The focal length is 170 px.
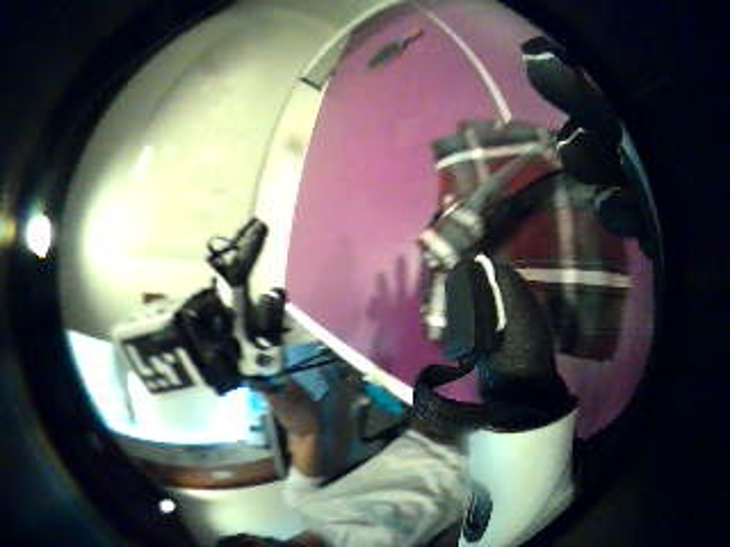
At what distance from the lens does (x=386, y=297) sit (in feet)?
0.994

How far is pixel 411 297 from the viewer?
268mm

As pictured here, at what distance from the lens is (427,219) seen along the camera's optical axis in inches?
9.30

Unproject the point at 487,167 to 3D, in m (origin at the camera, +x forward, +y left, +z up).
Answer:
(0.152, -0.163, 0.144)

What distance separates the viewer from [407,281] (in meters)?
0.272

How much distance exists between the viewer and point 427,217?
23.6 cm

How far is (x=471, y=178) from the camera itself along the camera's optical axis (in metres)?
0.171

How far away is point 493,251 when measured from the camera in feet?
0.548

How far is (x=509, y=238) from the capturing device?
0.153 metres

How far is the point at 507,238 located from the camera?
15.4 centimetres
